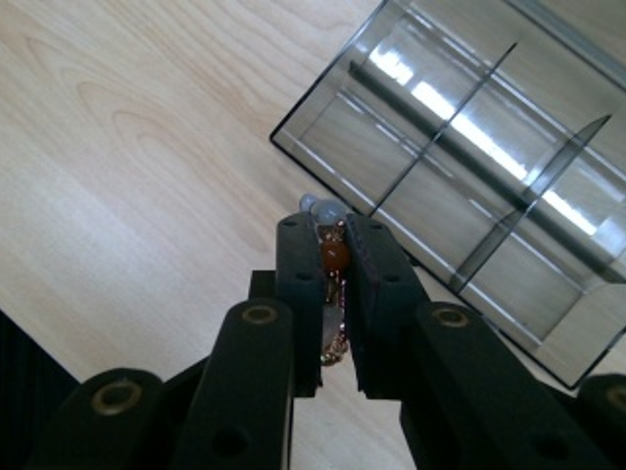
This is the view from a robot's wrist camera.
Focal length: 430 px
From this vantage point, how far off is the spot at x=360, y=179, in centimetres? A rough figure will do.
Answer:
Relative to the camera, the spot at x=360, y=179 sits at a depth of 25 centimetres.
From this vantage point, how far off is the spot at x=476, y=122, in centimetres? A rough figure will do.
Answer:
Relative to the camera, the spot at x=476, y=122 sits at a depth of 24 centimetres.
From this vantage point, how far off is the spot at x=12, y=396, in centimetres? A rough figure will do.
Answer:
Relative to the camera, the spot at x=12, y=396 sits at a depth of 30 centimetres.
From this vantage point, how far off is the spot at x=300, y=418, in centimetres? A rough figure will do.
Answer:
Relative to the camera, the spot at x=300, y=418 sits at a depth of 24 centimetres.
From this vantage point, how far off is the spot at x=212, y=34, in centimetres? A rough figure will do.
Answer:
Relative to the camera, the spot at x=212, y=34 sits at a depth of 25 centimetres.
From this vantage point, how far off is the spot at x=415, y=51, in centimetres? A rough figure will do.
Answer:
Relative to the camera, the spot at x=415, y=51 sits at a depth of 24 centimetres.
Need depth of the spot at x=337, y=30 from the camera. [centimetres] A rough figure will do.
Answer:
The spot at x=337, y=30 is at a depth of 25 centimetres.
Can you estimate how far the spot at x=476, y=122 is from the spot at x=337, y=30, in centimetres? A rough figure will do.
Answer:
The actual distance between the spot at x=337, y=30 and the spot at x=476, y=122 is close to 10 centimetres.
